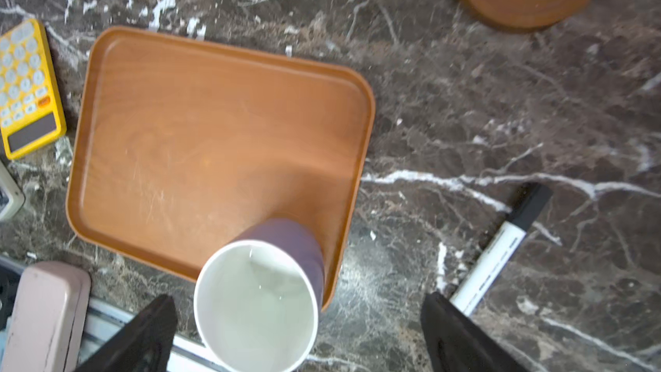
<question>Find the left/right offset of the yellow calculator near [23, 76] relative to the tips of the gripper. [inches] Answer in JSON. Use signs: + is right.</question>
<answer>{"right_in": -12.4}</answer>
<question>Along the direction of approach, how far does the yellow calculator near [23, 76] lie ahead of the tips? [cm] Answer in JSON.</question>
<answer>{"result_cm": 25.3}</answer>
